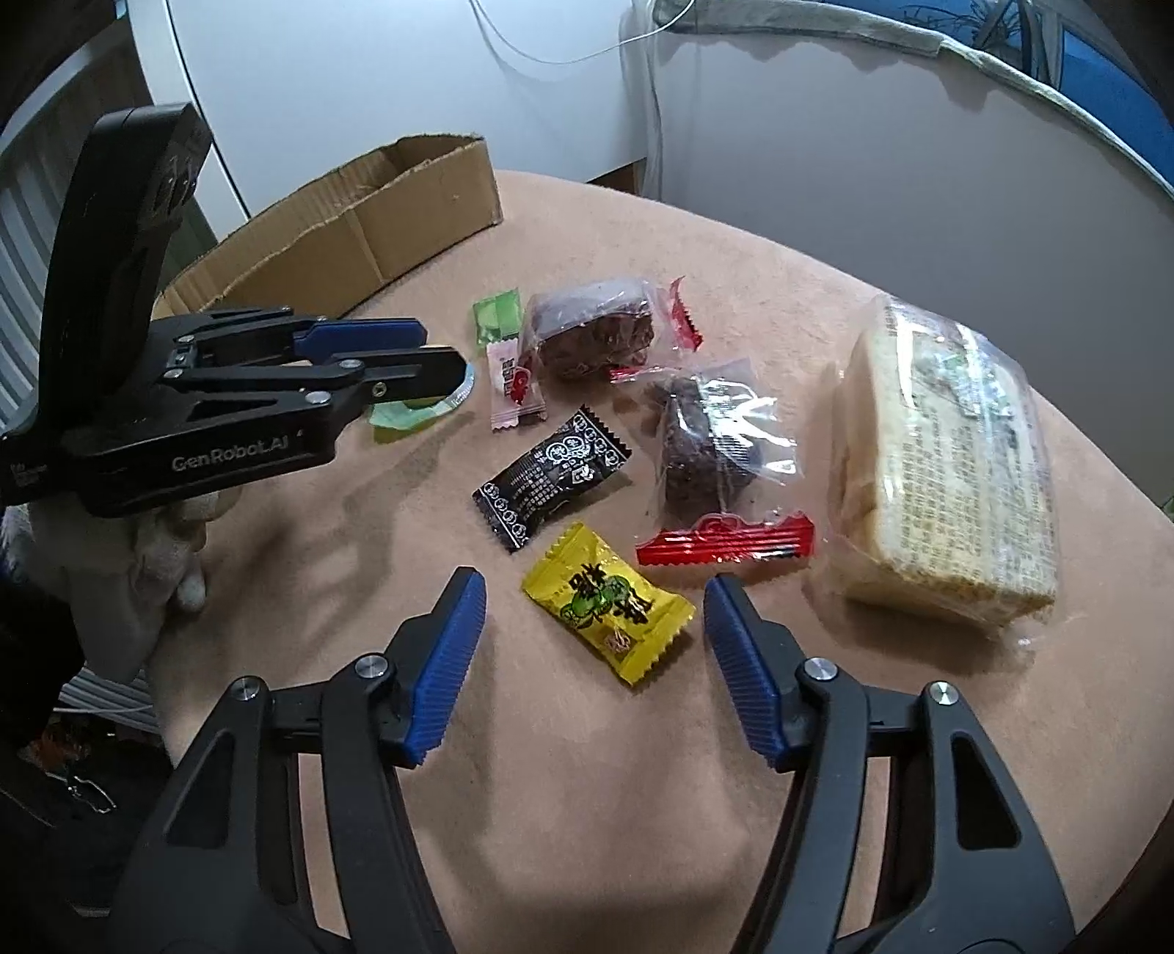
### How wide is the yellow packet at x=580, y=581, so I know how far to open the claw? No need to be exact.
1 in

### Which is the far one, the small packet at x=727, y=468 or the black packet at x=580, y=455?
the black packet

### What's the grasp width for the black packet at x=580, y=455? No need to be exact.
1 in

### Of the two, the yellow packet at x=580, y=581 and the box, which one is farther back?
the box

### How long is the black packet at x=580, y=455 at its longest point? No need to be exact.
2 in

